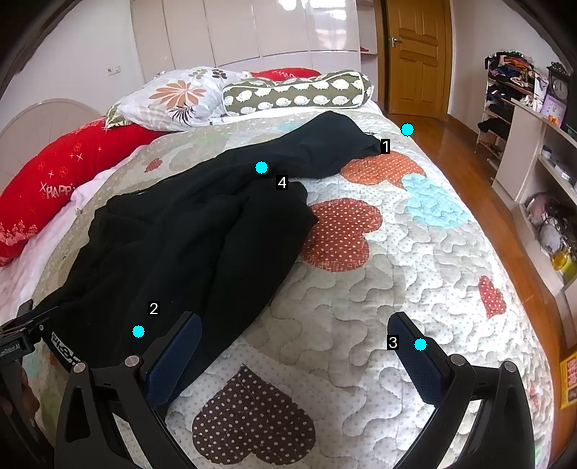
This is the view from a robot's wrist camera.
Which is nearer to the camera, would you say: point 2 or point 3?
Point 3.
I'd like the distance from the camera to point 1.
67.7in.
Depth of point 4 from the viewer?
8.1in.
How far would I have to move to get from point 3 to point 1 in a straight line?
90.0in.
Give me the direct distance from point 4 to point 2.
7.2in.
